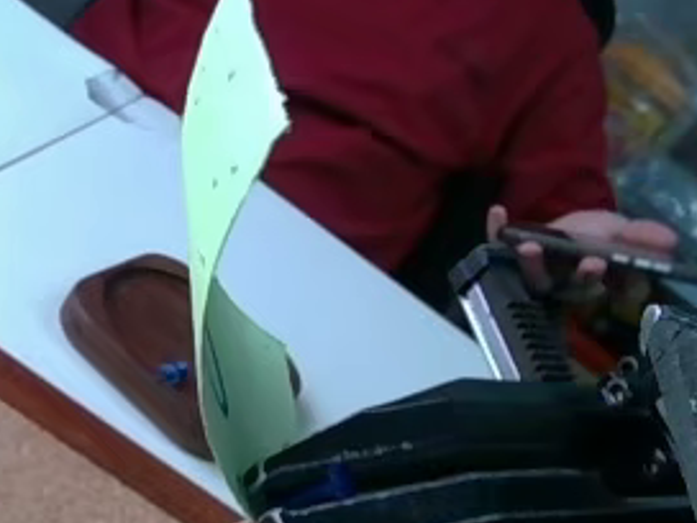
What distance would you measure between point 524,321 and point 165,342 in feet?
0.619

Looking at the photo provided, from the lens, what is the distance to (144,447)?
333 mm

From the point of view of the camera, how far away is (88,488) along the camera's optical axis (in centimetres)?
30.4

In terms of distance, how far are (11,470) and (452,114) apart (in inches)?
25.81

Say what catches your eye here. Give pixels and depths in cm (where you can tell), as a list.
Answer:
- tray [134, 332]: 37.8 cm
- note [231, 183]
- tiny blue pushpin [178, 375]

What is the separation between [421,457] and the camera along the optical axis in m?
0.147

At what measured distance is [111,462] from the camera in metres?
0.314

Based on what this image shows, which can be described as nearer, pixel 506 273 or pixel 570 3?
pixel 506 273

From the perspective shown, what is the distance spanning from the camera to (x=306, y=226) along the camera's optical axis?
2.161ft

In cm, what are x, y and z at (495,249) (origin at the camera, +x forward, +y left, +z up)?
(25.1, -3.5, 0.3)

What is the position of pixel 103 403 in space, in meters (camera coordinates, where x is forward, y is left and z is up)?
(0.339, 0.083, -0.049)

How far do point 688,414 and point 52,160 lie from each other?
41.0 cm

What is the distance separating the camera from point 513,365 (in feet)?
0.754

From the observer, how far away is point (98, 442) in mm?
313

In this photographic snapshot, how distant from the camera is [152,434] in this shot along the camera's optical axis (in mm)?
342

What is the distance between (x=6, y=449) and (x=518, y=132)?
692 millimetres
